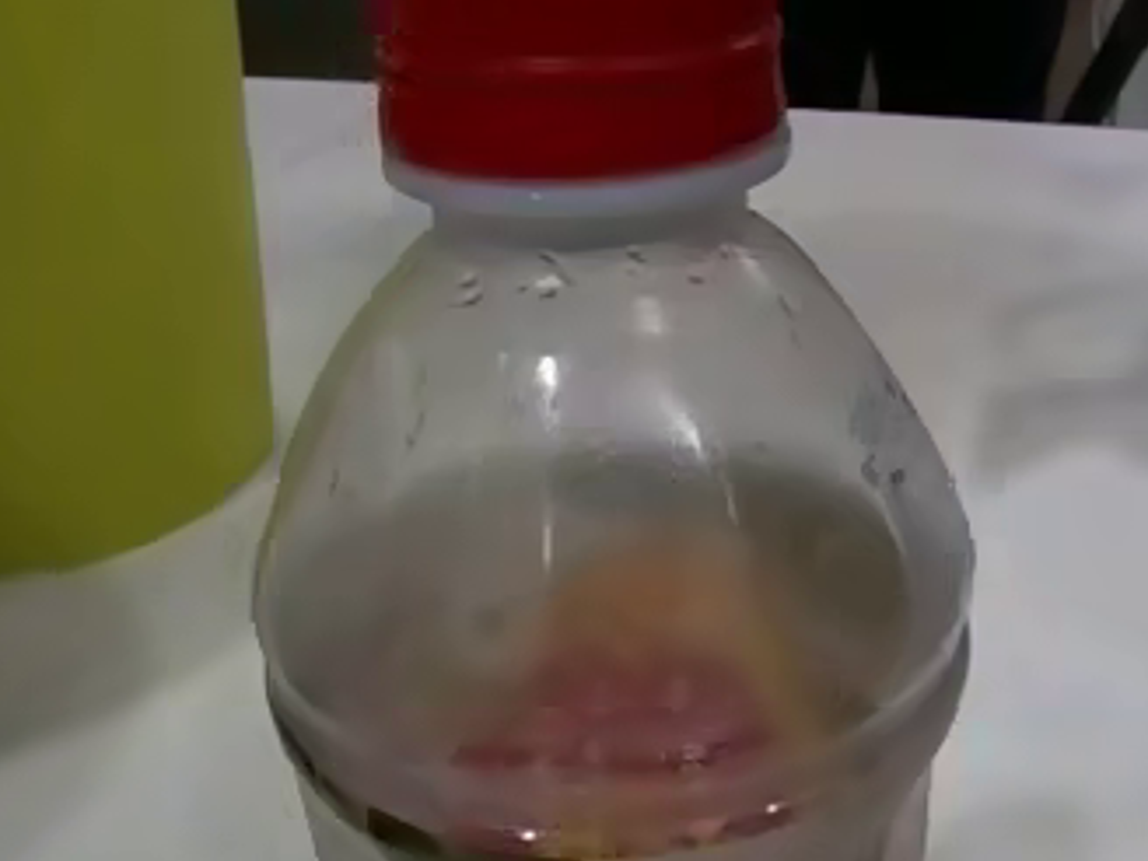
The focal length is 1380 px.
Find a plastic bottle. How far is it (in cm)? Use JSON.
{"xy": [617, 652], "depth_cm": 10.8}
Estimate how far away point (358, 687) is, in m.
0.112
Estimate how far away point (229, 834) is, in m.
0.314
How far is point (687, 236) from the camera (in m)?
0.106
